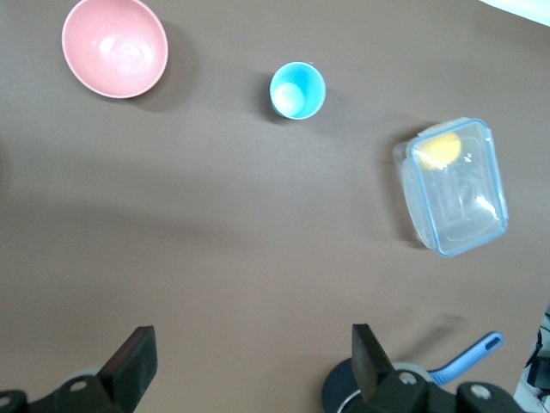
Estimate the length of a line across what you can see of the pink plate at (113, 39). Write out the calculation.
Real size ≈ 13.5 cm
Opposite edges: (63, 49), (168, 49)
Size in pixels = 168 − 63 = 105 px
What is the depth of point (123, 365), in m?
0.118
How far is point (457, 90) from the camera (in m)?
0.568
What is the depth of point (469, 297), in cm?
63.9
